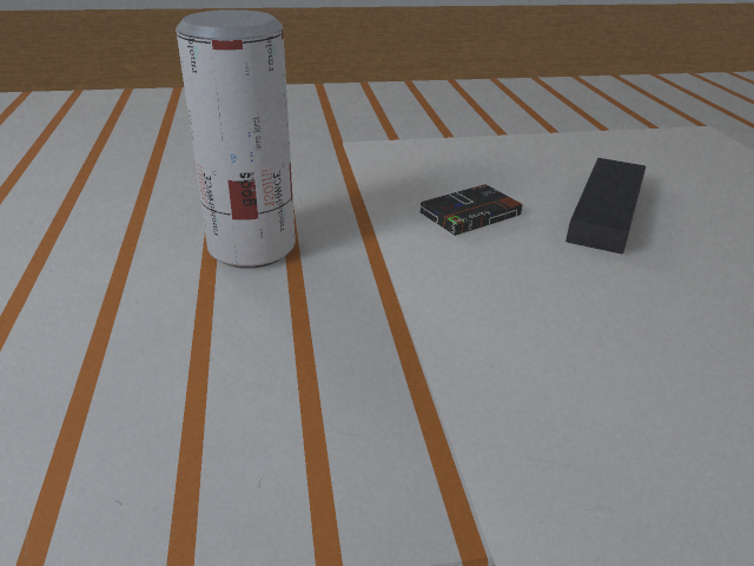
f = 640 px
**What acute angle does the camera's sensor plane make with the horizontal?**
57°.

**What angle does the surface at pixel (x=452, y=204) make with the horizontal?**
0°.

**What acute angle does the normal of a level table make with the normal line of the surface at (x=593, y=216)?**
0°.

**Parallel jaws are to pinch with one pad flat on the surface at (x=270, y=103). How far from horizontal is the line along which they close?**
0°.

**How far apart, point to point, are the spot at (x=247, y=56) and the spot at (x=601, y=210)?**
0.24 m.

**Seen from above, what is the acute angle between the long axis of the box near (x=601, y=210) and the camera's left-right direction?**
66°.

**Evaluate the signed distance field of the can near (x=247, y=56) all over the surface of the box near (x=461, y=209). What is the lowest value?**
0.09 m.

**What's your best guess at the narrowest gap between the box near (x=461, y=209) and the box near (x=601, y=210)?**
0.03 m.

